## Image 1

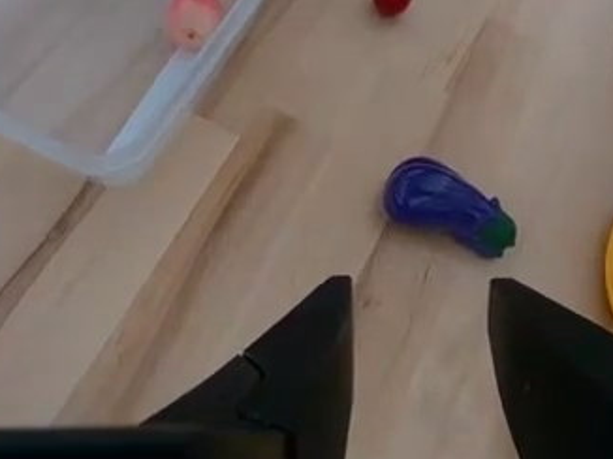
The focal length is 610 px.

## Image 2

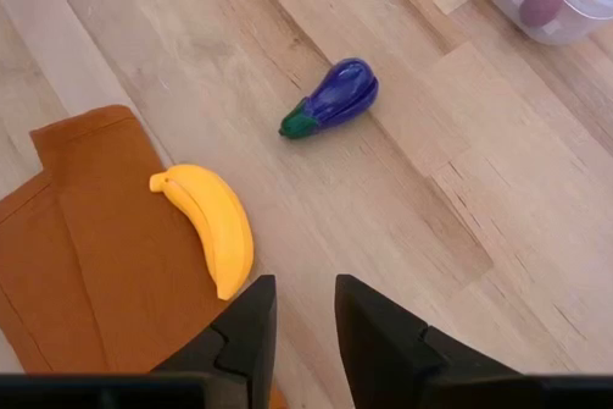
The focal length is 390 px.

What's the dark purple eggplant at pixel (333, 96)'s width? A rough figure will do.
~29 millimetres.

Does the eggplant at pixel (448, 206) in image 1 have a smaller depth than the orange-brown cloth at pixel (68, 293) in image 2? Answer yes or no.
No.

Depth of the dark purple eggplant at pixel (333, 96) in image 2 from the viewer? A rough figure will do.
~262 millimetres.

